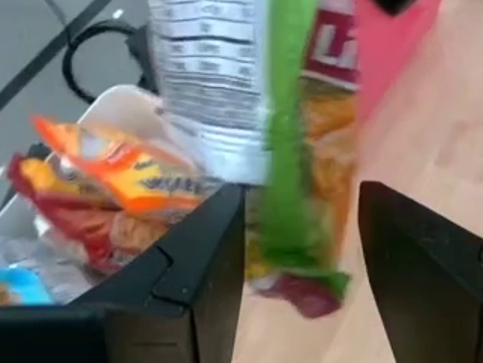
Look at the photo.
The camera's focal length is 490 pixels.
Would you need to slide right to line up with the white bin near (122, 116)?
no
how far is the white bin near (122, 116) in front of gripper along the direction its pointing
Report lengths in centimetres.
About 31.6 cm, forward only.
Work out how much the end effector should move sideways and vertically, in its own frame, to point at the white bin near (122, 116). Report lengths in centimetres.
The gripper should go 12.9 cm to the left and 9.7 cm down.
